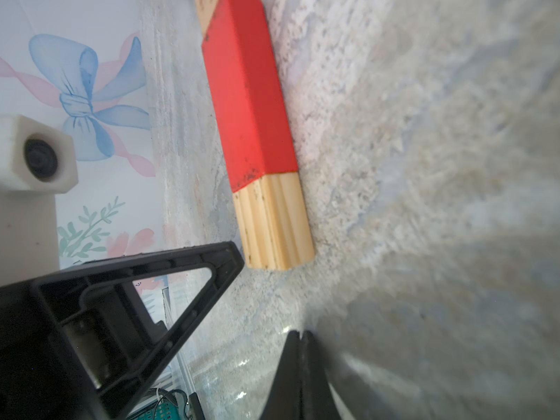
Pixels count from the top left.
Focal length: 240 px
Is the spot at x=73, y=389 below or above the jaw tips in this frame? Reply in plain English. The spot at x=73, y=389 appears below the jaw tips in the frame.
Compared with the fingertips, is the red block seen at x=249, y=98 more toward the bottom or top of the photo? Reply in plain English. The red block seen at x=249, y=98 is nearer the top of the photo than the fingertips.
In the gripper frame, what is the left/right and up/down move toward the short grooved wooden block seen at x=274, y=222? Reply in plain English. Approximately 1.0cm left and 5.0cm up.
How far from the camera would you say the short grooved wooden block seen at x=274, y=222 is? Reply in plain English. Maybe 7.6cm.
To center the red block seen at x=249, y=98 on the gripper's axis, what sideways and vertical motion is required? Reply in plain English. It's 1.8cm left and 8.4cm up in the gripper's frame.
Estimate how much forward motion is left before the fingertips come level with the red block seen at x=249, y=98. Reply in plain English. I'd say 2.0cm.
